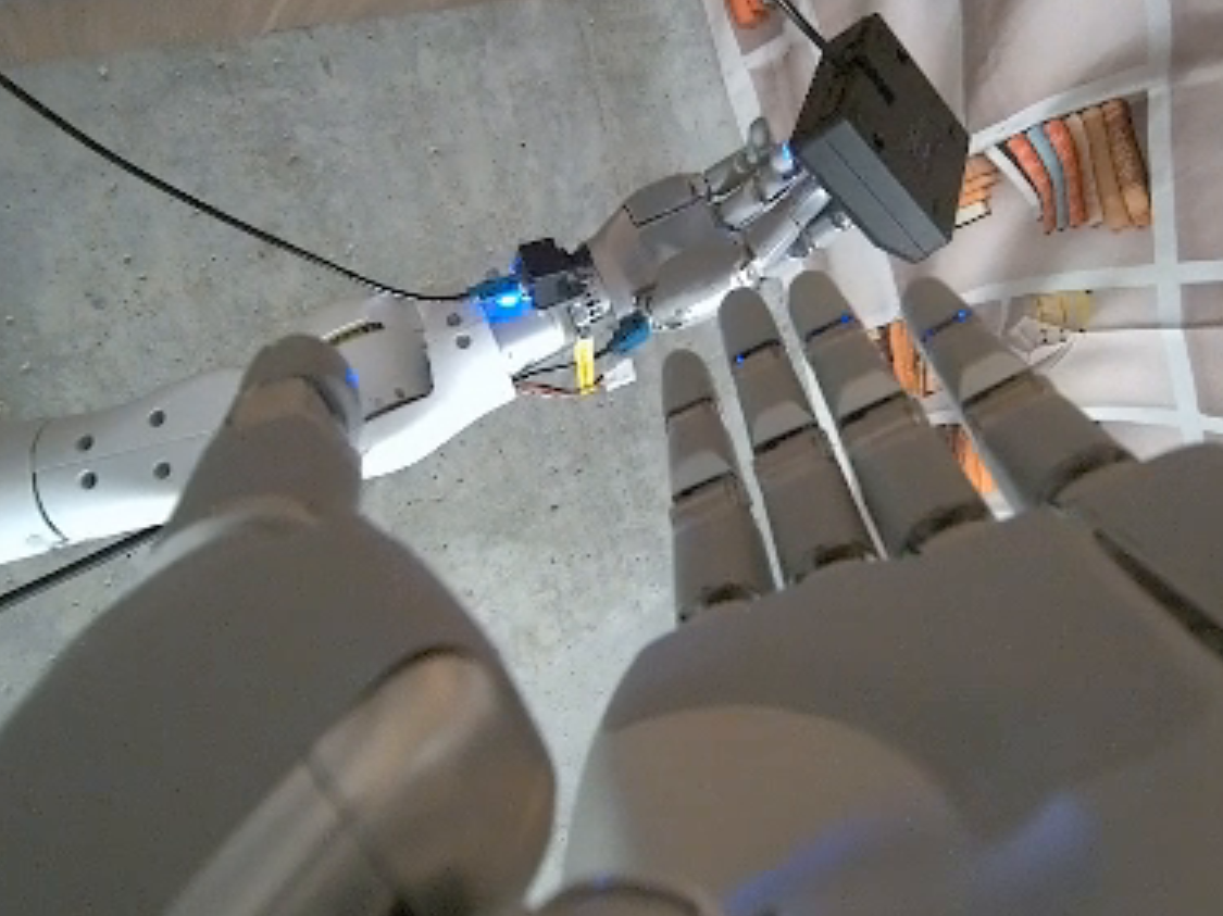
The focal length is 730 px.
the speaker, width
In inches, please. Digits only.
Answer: 4.2
